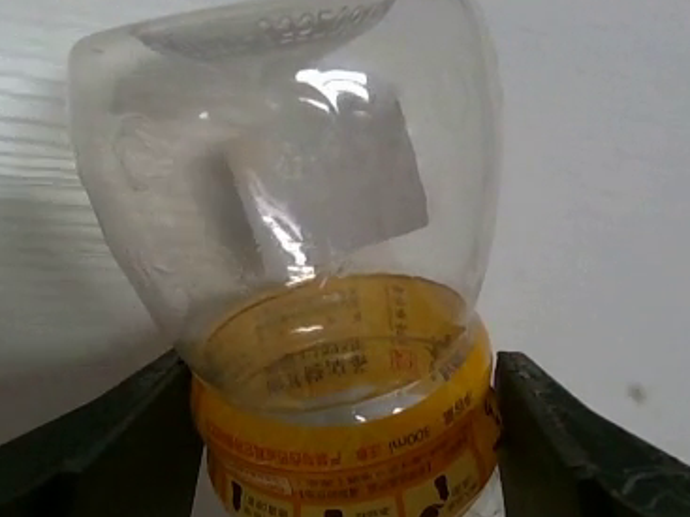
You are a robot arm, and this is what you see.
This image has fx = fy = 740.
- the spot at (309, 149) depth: 16.6 centimeters
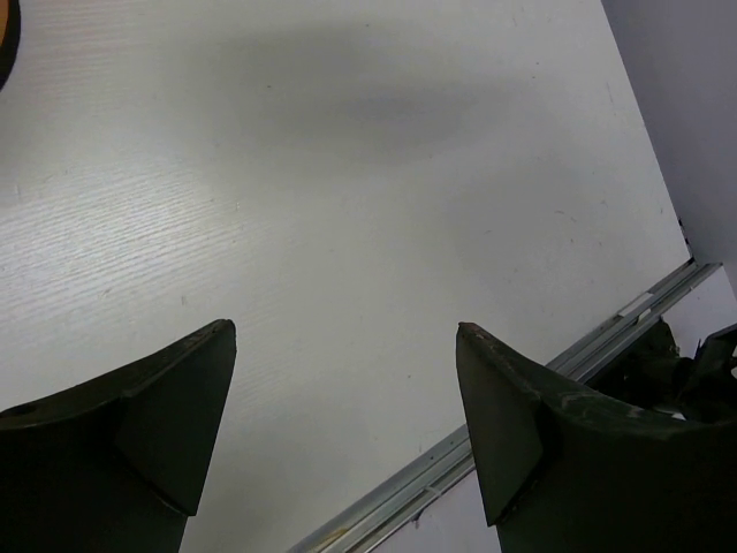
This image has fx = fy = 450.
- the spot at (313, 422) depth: 35.6 centimeters
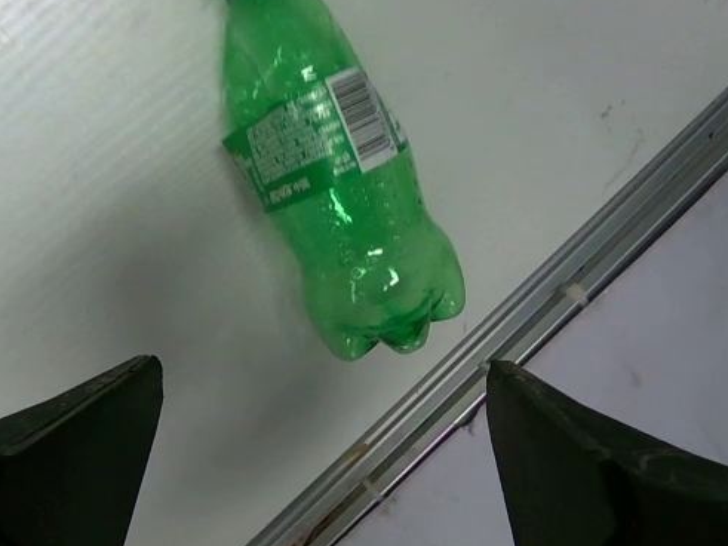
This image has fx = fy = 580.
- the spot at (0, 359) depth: 21.5 centimeters
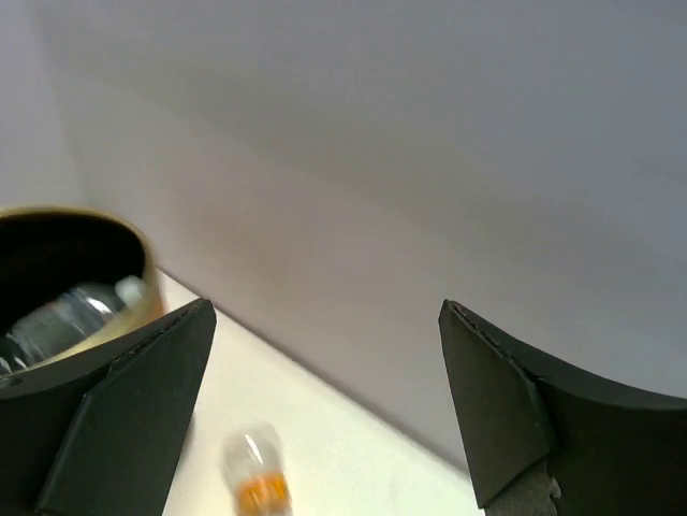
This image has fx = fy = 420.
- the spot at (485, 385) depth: 10.5 centimeters
